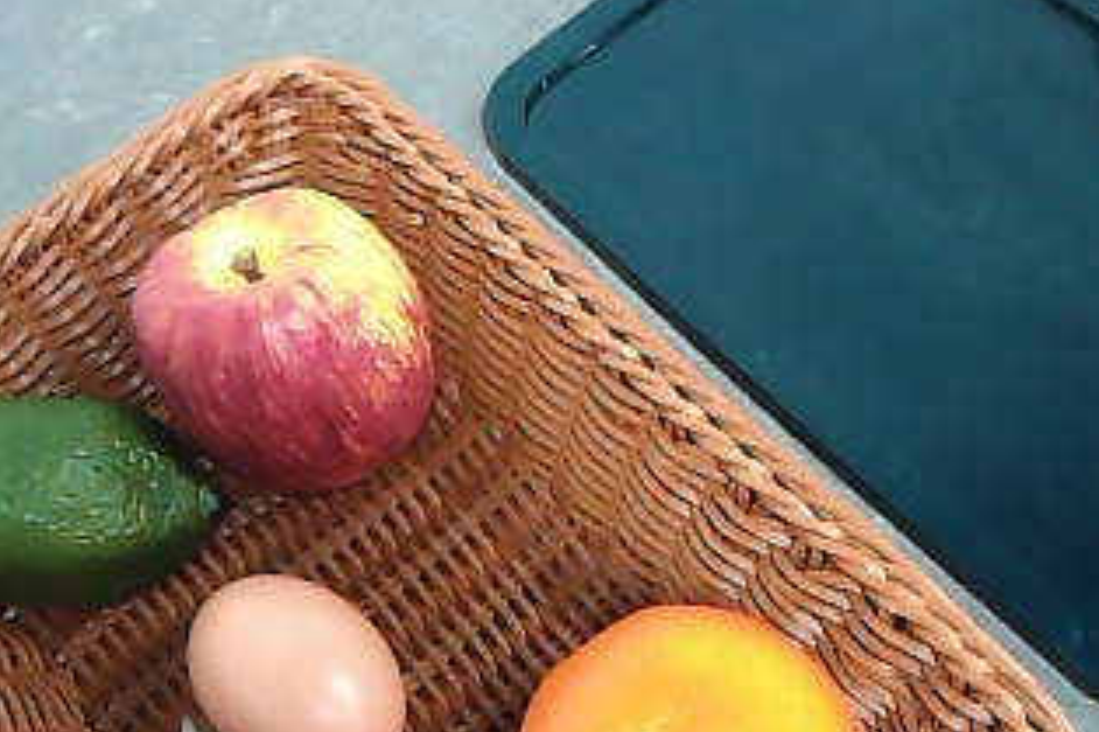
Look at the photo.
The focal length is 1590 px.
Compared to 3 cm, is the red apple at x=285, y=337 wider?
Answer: Yes.
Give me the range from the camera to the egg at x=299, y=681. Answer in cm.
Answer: Around 36.4 cm.
